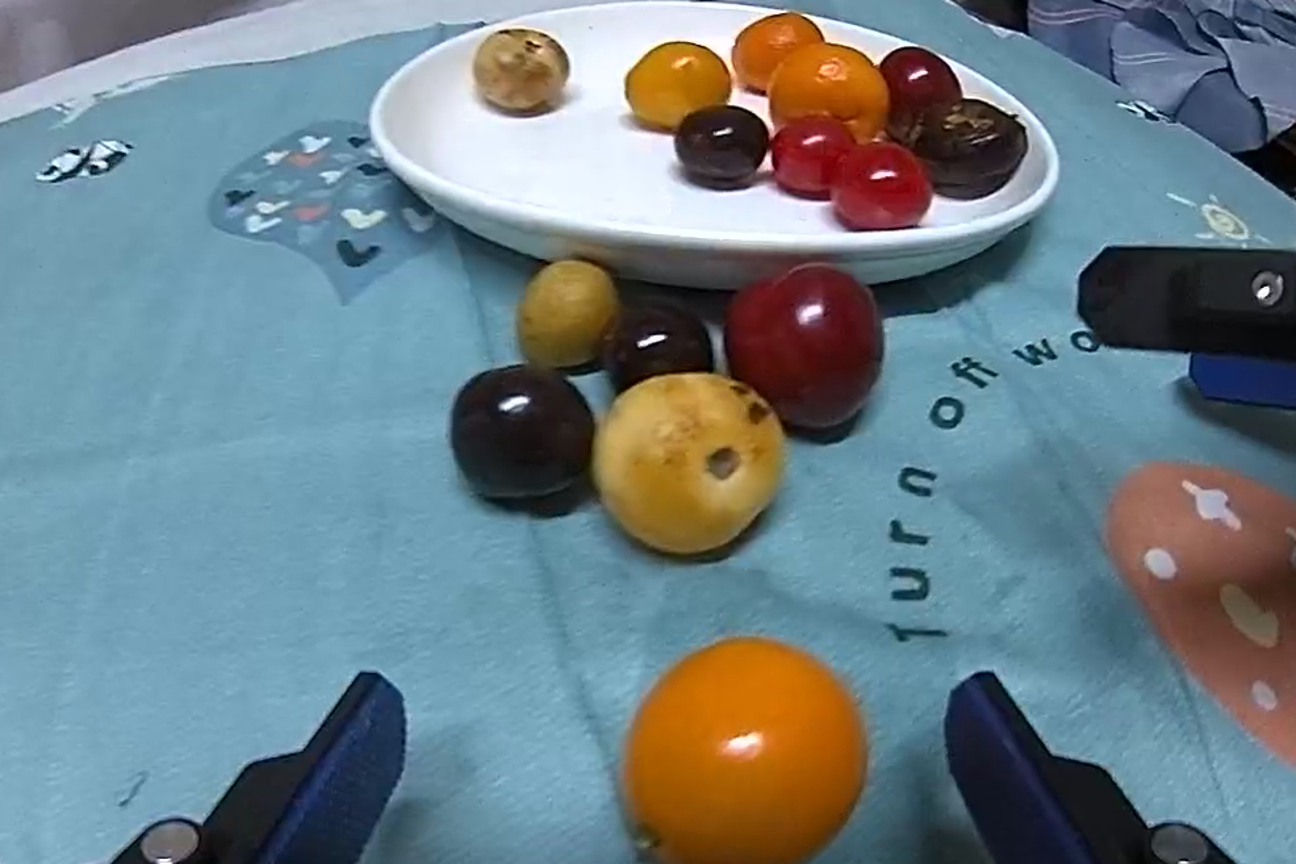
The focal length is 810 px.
Query: In terms of width, is the small round yellow-green fruit @ (690, 450) larger than 20 millimetres?
a) No
b) Yes
Result: b) Yes
Query: To get to the teal cloth @ (33, 503), which way along the depth axis does the white plate @ (567, 183) move, closer to the camera or farther from it?
a) closer
b) farther
Result: a) closer
Query: What horizontal direction, left or right, takes the teal cloth @ (33, 503) to the large orange @ (741, 764) in this picture?
a) left
b) right
Result: b) right
Query: quick one: does the white plate @ (567, 183) move right or left to get to the teal cloth @ (33, 503)?
a) right
b) left
Result: b) left
Query: Compared with the teal cloth @ (33, 503), is the small round yellow-green fruit @ (690, 450) further right or left in the photo?
a) right
b) left
Result: a) right
Query: Is the small round yellow-green fruit @ (690, 450) supposed to come closer to the camera or go farther from the camera to get to the white plate @ (567, 183)?
a) farther
b) closer
Result: a) farther
